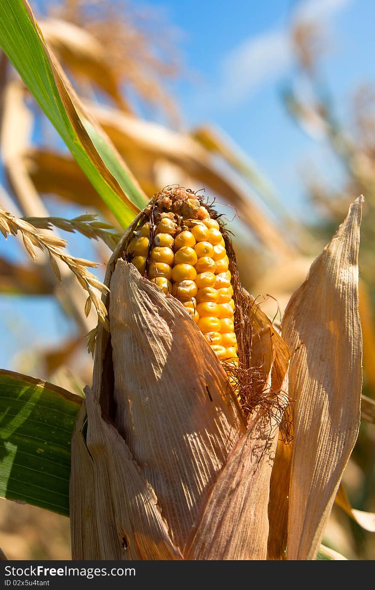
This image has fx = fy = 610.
distance from the sunlit husk at pixel (323, 383) to the corn cob at pixel (189, 265)?
(A) 3.2 cm
(B) 7.0 cm
(C) 10.4 cm
(D) 4.7 cm
(B) 7.0 cm
Give the depth of the sunlit husk at pixel (323, 383) relative to the camera.
(A) 5.6 cm
(B) 23.8 cm
(C) 9.1 cm
(D) 14.7 cm
(B) 23.8 cm
How much distance separates the camera from the corn cob?
(A) 11.9 cm
(B) 23.2 cm
(B) 23.2 cm
From this vantage point, how far off is the point at (330, 442)?
(A) 47.8 cm
(B) 23.0 cm
(B) 23.0 cm
Please give distance of the point at (31, 485) from the point at (330, 442).
(A) 11.7 cm
(B) 20.1 cm
(A) 11.7 cm
